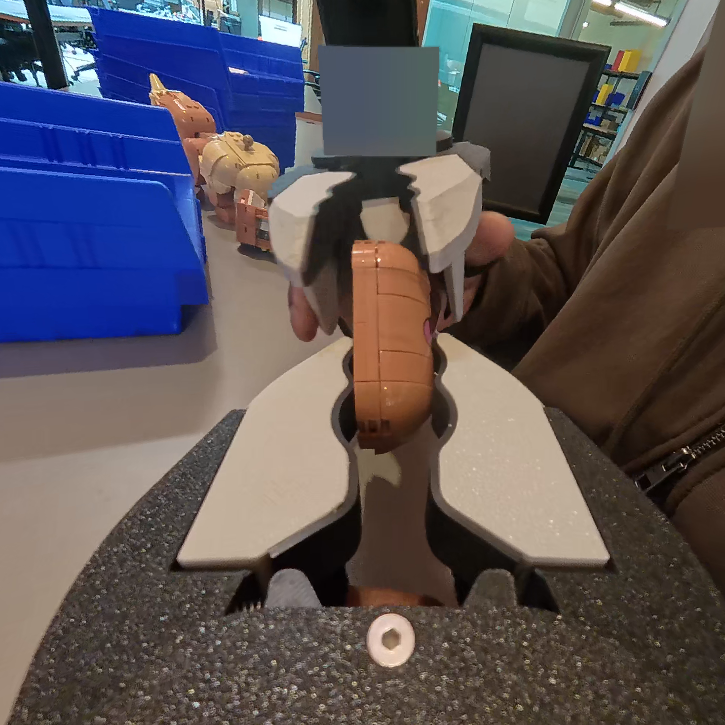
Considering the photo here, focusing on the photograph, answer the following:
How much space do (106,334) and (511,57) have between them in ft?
2.75

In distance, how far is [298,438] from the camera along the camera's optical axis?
0.09 meters

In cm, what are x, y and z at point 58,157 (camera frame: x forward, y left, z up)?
(36.1, 25.1, 17.1)

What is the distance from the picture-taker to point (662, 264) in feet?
0.67

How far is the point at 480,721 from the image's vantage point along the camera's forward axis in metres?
0.04

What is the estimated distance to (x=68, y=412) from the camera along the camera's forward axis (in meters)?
0.22

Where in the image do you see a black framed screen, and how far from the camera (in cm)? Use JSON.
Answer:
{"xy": [526, 127], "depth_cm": 77.3}

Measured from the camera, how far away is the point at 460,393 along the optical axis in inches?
3.82

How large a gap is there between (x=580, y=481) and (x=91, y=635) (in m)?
0.08

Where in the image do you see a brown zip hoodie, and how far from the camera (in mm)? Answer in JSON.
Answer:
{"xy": [690, 357], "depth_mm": 181}

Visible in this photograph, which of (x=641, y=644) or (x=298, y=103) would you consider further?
(x=298, y=103)

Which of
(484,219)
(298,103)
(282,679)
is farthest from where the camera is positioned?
(298,103)

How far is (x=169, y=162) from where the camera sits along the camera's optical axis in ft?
1.26

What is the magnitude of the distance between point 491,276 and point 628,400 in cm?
11.2

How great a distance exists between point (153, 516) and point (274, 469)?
0.070 feet

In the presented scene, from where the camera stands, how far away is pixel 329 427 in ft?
0.29

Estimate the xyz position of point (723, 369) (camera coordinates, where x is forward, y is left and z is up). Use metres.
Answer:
(0.167, -0.166, -0.004)

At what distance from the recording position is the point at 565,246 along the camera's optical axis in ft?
1.00

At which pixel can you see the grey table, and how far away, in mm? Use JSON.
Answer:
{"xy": [24, 460], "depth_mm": 195}
